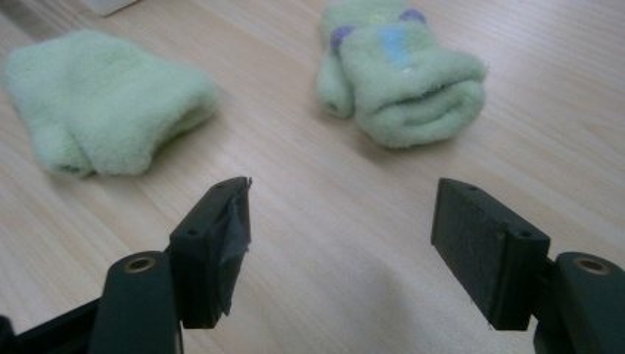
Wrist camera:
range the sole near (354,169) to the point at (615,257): not in this picture
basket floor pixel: not visible
